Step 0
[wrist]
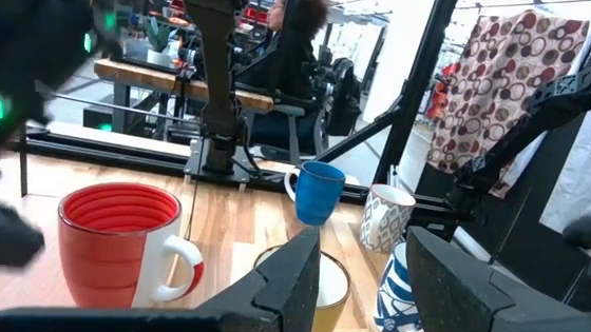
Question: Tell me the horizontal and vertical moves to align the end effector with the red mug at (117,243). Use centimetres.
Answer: left by 17.3, down by 7.2

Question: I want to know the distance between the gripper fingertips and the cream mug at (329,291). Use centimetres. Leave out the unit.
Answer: 21.7

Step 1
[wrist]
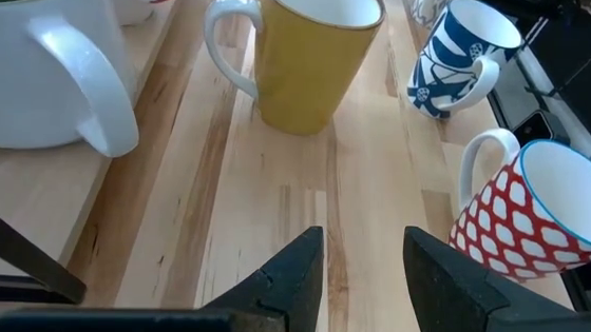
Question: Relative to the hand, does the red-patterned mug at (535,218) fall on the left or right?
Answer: right

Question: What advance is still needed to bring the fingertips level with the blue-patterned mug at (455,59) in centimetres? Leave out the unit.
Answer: 25.2

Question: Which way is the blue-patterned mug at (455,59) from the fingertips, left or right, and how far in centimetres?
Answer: right by 10.3

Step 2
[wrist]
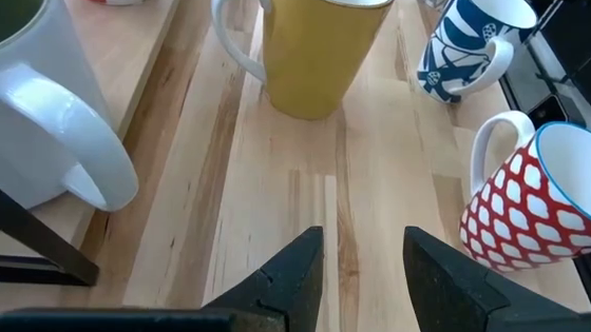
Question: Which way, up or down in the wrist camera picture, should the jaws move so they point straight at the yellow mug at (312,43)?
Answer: up

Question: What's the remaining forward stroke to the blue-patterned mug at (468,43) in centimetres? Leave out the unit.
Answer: 24.9

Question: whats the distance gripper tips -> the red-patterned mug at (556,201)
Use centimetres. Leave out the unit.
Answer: 15.0

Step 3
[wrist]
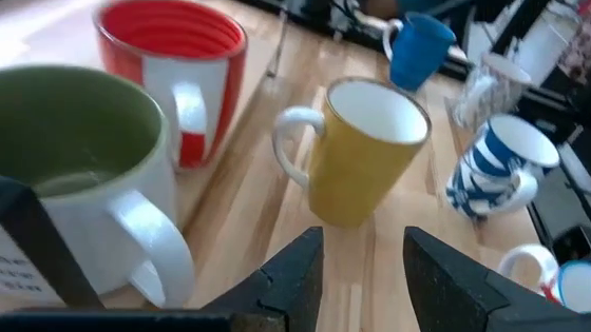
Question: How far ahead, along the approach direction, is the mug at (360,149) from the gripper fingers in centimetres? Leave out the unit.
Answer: 16.0

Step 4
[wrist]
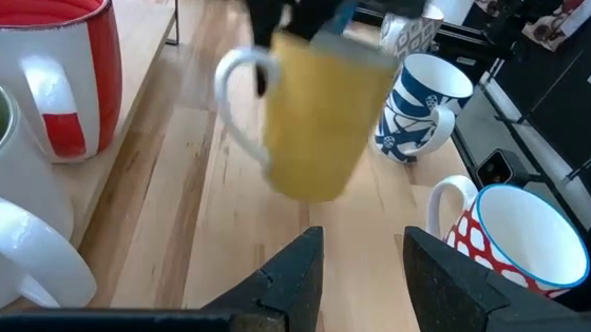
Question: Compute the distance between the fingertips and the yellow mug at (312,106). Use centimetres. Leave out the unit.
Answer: 13.7

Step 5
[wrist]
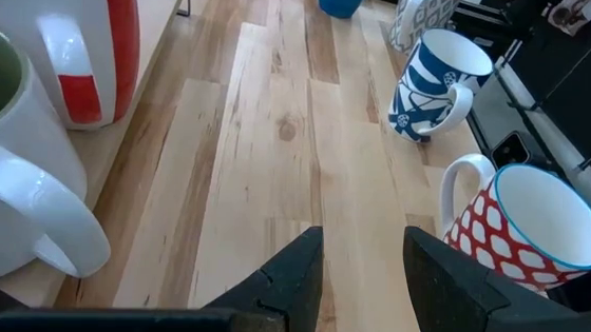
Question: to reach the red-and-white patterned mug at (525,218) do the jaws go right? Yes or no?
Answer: Yes

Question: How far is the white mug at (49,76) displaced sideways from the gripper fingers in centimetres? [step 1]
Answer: left by 14.1

